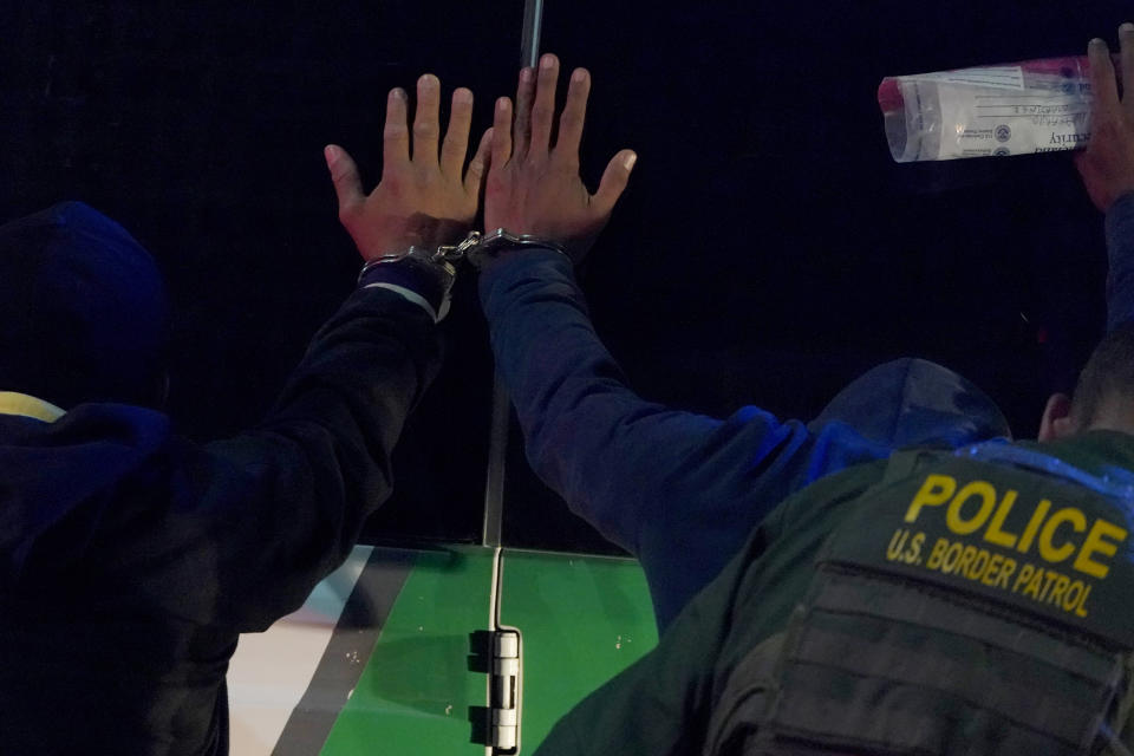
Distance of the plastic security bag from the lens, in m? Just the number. 1.51
